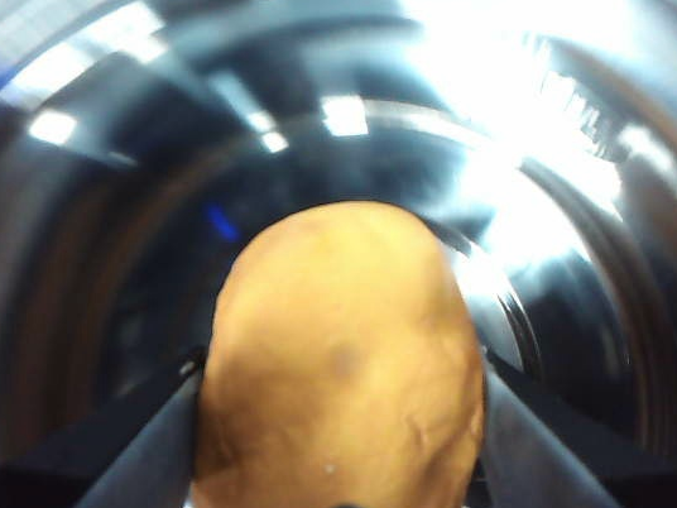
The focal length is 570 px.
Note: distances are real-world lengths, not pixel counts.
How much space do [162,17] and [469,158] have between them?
95 mm

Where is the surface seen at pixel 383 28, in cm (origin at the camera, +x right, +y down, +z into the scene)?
(1.2, -5.8, 14.7)

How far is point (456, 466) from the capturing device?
0.082 m

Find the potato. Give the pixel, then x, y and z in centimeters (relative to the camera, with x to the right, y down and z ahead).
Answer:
[340,374], at (0.0, 2.0, 9.6)

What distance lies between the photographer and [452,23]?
0.454ft

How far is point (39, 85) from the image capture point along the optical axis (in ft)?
0.502

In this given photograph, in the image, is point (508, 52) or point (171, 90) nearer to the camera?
point (508, 52)

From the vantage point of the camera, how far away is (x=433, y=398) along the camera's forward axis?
97 mm

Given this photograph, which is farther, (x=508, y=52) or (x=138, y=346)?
(x=138, y=346)

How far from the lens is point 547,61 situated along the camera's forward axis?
0.134 metres

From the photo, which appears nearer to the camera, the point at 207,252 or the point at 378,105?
the point at 378,105

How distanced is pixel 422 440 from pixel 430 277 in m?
0.031

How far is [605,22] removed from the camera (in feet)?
0.393

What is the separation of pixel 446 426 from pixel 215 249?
4.82 inches

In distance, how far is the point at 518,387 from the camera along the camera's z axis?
101mm

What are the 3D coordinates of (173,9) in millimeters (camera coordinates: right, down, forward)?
(-42, -63, 147)

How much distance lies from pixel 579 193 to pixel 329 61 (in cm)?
7.8

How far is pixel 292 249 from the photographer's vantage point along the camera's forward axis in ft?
0.358
